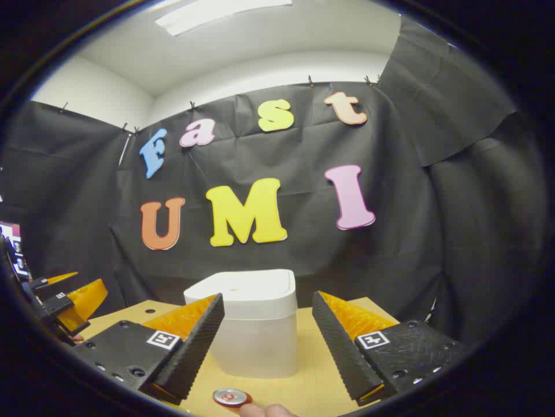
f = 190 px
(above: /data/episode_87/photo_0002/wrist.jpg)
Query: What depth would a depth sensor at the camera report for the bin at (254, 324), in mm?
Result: 251 mm.
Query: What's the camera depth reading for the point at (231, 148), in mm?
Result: 907 mm.
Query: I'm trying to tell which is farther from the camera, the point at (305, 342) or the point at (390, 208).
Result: The point at (390, 208).
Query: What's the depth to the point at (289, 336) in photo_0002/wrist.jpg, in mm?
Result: 253 mm.
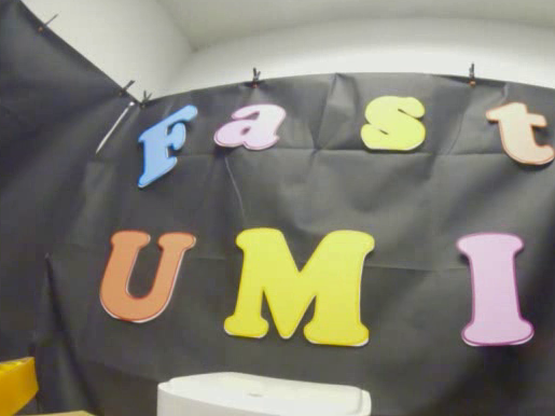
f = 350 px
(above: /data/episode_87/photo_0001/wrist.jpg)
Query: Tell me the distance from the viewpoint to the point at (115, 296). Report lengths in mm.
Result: 943 mm.
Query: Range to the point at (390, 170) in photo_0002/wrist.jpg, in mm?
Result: 713 mm.
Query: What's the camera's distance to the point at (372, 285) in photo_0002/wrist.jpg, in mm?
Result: 677 mm.
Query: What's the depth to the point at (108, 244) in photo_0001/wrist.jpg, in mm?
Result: 1065 mm.
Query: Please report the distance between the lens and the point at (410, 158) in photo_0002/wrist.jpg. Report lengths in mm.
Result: 672 mm.
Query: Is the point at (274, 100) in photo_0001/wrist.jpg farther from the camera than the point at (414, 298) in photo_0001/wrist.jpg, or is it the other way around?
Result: The point at (274, 100) in photo_0001/wrist.jpg.
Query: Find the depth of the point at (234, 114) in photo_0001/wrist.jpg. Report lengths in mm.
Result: 1250 mm.
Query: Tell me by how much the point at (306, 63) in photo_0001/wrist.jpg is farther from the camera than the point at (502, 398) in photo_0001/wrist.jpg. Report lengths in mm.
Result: 1348 mm.
